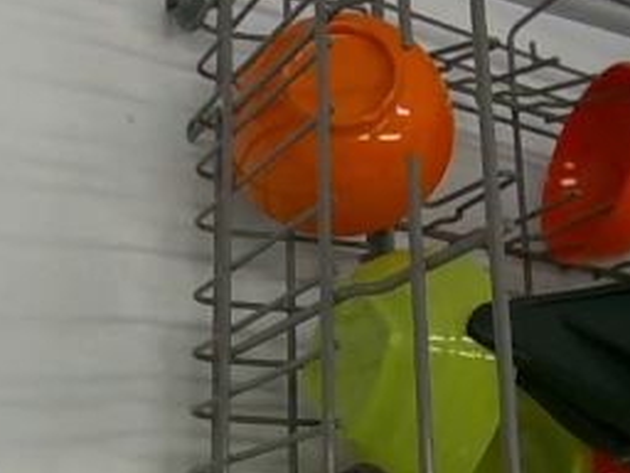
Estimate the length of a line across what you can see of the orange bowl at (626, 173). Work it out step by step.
True size ≈ 10.4 cm
Edge pixels: (623, 65), (623, 252)
Apparent size = 252 - 65 = 187 px
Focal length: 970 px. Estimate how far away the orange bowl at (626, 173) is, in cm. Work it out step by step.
Distance from the camera = focal length × true size / apparent size = 970 × 10.4 / 187 = 53.9 cm
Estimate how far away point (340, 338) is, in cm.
41.4
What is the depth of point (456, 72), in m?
0.606
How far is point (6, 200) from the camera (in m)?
0.475
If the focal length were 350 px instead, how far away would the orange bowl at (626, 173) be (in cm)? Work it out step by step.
Distance from the camera = focal length × true size / apparent size = 350 × 10.4 / 187 = 19.5 cm
